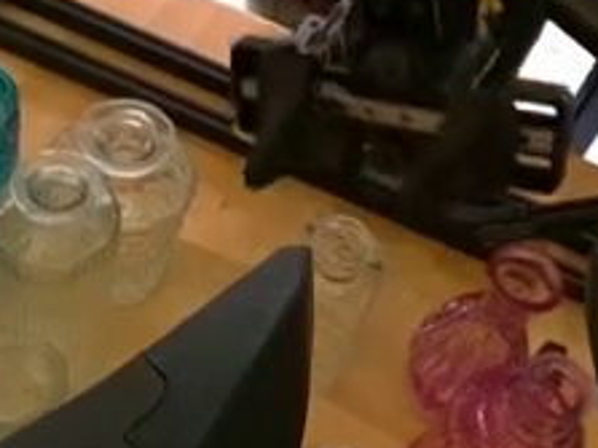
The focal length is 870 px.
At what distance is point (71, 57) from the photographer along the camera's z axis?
737 millimetres

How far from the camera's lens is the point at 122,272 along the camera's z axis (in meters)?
0.434

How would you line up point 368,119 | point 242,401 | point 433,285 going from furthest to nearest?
point 433,285 > point 368,119 > point 242,401

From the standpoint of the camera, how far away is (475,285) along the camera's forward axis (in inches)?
28.32

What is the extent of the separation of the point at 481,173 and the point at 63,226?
0.200 m

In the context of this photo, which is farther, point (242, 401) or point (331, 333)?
point (331, 333)

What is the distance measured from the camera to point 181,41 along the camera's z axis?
0.807 metres

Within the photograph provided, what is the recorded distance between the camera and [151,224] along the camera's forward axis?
1.349 ft

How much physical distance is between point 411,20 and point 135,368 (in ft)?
1.231

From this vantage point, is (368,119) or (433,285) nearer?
(368,119)

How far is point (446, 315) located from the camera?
441mm

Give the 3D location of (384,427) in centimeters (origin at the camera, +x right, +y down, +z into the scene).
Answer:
(5.0, 11.5, 50.9)

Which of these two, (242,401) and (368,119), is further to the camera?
(368,119)

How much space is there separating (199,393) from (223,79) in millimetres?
711

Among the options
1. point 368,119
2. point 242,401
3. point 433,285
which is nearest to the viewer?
point 242,401

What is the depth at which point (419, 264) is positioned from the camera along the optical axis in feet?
2.353

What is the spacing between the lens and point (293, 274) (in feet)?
0.317

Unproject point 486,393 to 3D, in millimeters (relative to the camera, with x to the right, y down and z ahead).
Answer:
(81, 71, 374)

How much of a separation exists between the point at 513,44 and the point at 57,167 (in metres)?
0.276

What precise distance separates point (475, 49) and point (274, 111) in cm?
11.0

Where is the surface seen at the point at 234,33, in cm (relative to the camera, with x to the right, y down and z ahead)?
(-6.1, -18.4, 83.2)

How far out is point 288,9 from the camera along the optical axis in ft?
7.095

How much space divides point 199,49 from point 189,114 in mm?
97
